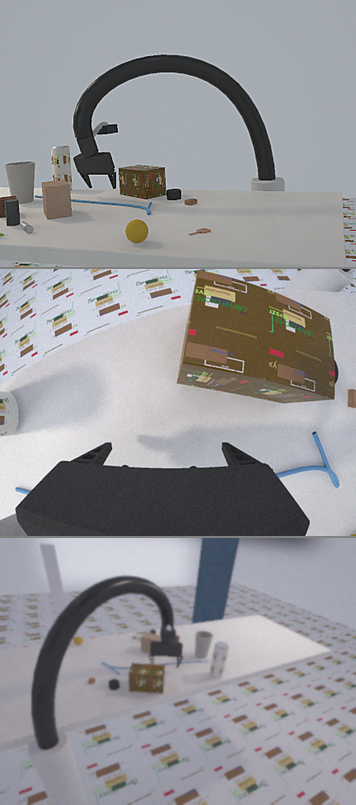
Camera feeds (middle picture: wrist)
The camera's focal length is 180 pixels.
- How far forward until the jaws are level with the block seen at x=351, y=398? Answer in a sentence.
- The approach-axis offset between the TCP and the block seen at x=351, y=398 is 1.6 inches.
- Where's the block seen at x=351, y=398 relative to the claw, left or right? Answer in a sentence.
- To line up with the block seen at x=351, y=398, the gripper must shift right.
